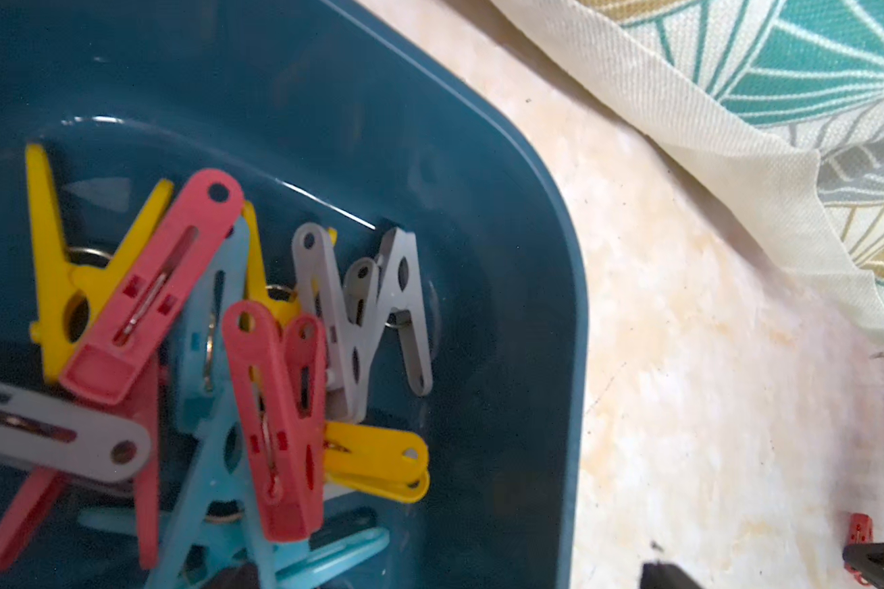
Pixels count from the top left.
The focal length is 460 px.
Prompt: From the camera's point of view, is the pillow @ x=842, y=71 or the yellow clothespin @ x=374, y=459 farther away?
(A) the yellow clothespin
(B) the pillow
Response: (B) the pillow

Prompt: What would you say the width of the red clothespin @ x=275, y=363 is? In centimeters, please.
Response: 2.1 cm

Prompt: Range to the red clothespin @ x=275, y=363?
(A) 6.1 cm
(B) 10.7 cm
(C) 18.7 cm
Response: (B) 10.7 cm

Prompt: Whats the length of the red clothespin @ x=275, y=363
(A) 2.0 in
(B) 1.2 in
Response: (A) 2.0 in

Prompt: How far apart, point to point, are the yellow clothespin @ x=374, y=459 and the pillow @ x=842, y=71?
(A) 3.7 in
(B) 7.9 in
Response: (B) 7.9 in

